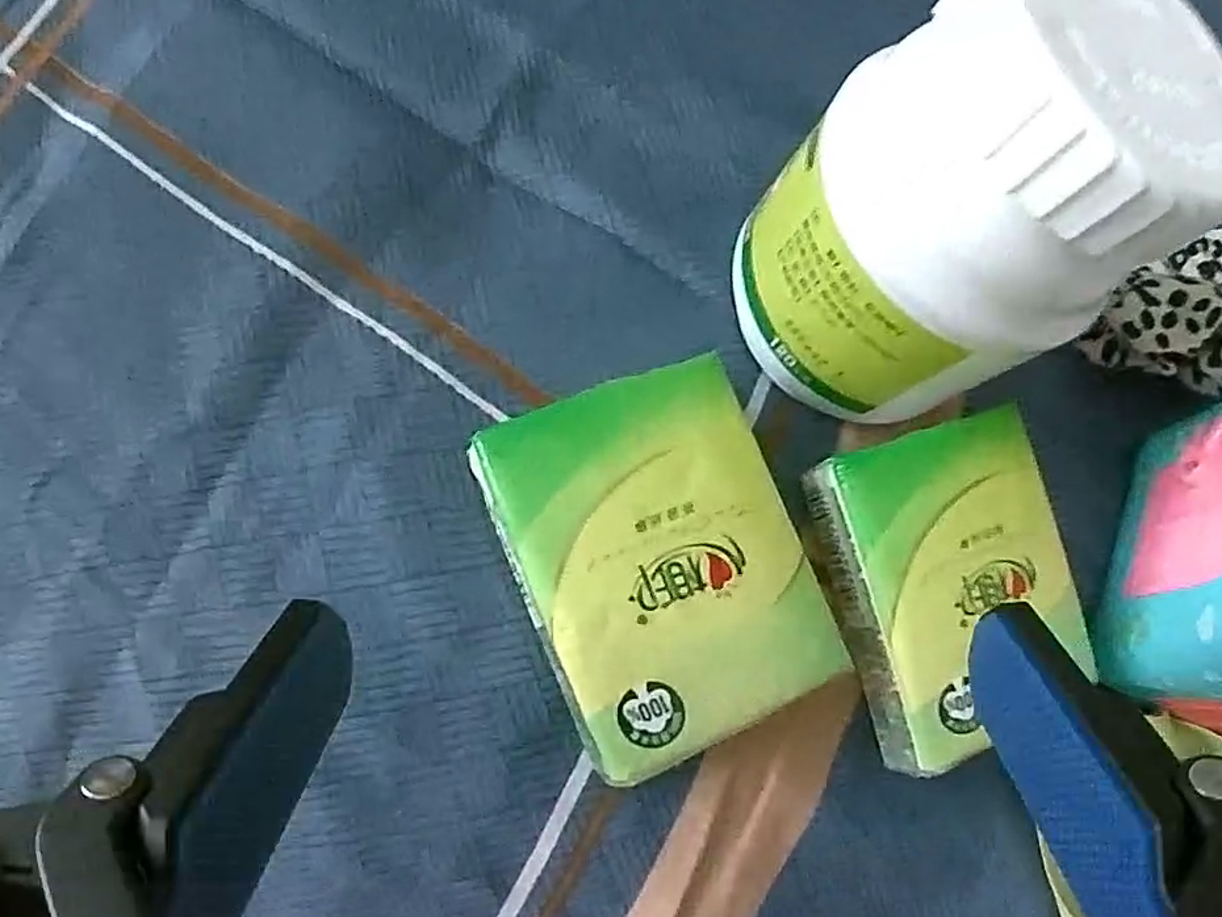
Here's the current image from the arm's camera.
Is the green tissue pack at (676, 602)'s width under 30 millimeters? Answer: No.
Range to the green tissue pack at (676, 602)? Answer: The green tissue pack at (676, 602) sits about 127 millimeters away.
